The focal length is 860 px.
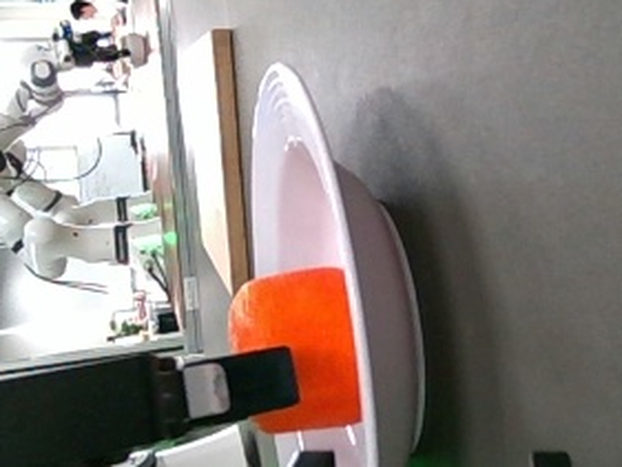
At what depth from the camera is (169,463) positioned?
890 mm

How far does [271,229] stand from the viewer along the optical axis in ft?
1.385

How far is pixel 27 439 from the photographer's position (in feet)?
0.941

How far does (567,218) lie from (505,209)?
1.32 inches

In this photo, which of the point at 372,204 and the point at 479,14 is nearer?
the point at 479,14

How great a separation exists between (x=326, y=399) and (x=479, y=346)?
0.081m

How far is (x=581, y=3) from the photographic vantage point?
175 mm

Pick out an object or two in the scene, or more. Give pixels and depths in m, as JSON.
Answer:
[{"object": "orange", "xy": [293, 337], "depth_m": 0.314}]

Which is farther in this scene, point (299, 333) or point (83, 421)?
point (299, 333)

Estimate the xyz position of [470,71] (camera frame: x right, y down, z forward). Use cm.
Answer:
(4.5, -4.6, 23.8)

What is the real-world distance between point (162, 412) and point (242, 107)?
461 mm

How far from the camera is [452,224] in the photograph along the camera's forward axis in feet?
0.860

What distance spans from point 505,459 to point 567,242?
77 millimetres

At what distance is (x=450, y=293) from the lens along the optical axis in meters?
0.270

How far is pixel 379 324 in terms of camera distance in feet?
0.828

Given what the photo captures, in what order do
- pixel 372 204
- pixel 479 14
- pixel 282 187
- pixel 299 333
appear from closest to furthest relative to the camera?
pixel 479 14
pixel 372 204
pixel 299 333
pixel 282 187

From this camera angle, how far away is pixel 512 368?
0.749 ft

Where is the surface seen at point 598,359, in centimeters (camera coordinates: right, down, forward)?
(6.3, 2.8, 18.2)
